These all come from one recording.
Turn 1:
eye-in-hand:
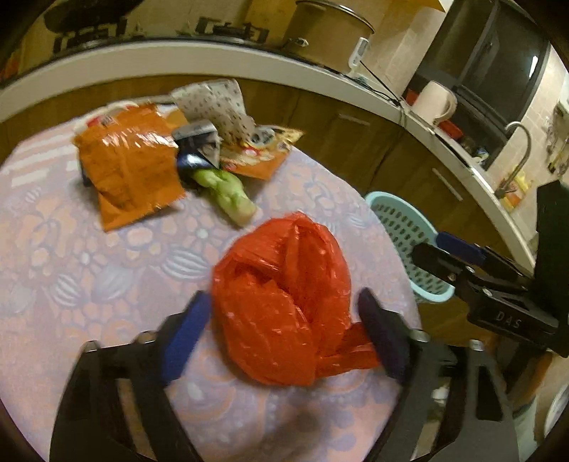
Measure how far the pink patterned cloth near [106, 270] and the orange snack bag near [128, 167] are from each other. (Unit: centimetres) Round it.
8

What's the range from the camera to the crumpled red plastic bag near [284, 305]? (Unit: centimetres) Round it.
9

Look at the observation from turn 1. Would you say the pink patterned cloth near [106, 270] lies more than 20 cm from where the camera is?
no

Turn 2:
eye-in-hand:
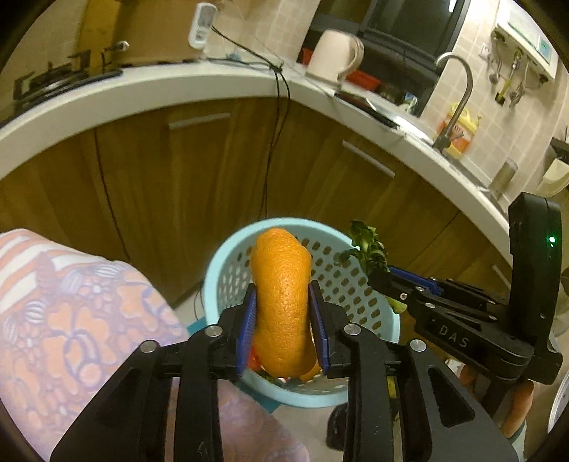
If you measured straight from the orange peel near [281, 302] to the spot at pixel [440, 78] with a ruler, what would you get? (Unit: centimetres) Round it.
108

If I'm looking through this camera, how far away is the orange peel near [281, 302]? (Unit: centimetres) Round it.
10

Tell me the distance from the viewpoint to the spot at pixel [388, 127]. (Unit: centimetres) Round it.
38

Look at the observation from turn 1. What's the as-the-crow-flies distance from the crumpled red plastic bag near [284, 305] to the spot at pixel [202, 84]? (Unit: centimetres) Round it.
18

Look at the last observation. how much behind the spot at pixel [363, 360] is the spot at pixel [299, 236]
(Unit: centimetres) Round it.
30

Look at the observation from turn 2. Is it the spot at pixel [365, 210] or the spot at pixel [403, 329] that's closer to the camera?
spot at pixel [365, 210]

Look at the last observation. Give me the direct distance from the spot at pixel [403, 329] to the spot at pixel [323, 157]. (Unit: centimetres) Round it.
62

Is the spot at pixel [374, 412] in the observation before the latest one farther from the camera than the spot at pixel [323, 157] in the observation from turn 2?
no

